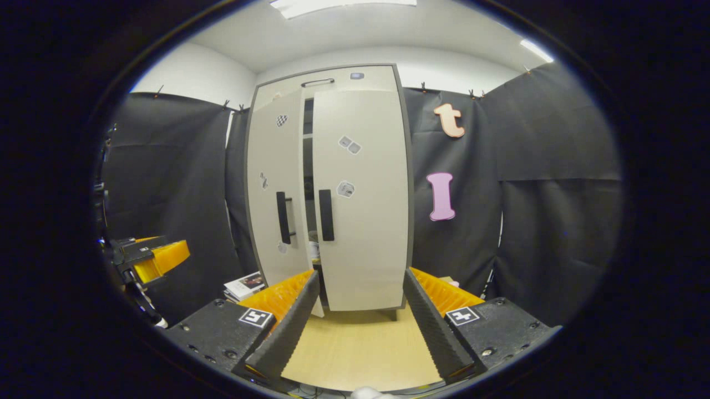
In this image, the depth of the surface at x=354, y=300 is roughly 50 cm.
The surface at x=447, y=90 sits 91 cm from the camera.
The surface at x=354, y=300 and the surface at x=328, y=99 sit about 69 cm from each other.
Looking through the camera, the surface at x=395, y=85 is about 44 cm away.
From the surface at x=395, y=85 to the surface at x=449, y=236 it is 96 cm.
The real-world distance between the surface at x=447, y=90 and the surface at x=363, y=109 is approximately 104 cm.
The distance between the lens and the surface at x=328, y=99 is 41 cm.
Looking through the camera, the surface at x=363, y=109 is about 42 cm away.
